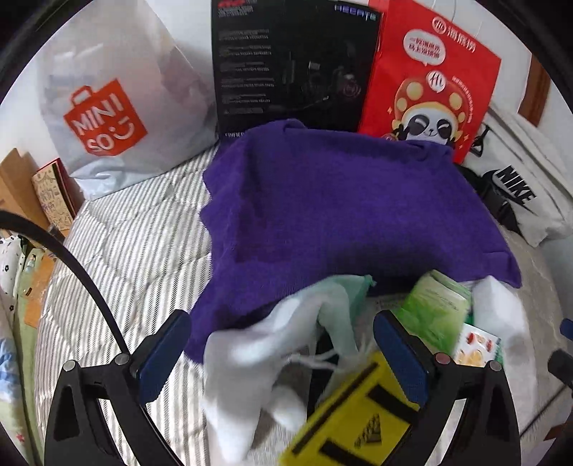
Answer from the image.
Operator: Give the range difference of pixel column 119, row 243 relative to pixel column 305, row 390. Round it. Tell me briefly.
Robot: Roughly 3 inches farther from the camera.
Operator: Which lies at the greater depth: the white sock at column 258, row 355 or the purple towel at column 333, row 204? Answer in a sentence.
Robot: It would be the purple towel.
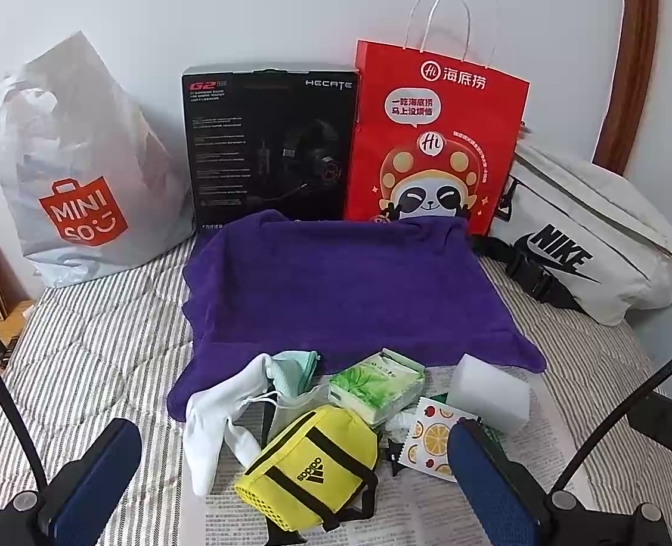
Operator: Which lies at the greater depth: the purple towel at column 343, row 290 or the green tissue pack at column 375, row 383? Answer in a sentence.
Robot: It would be the purple towel.
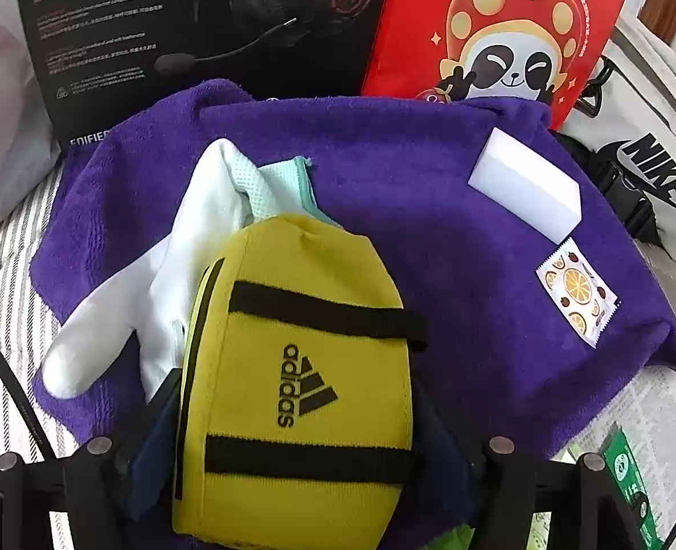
Operator: Which lies at the greater depth: the mint cloth at column 283, row 183 or the purple towel at column 418, row 206? Answer in a sentence.
Robot: It would be the purple towel.
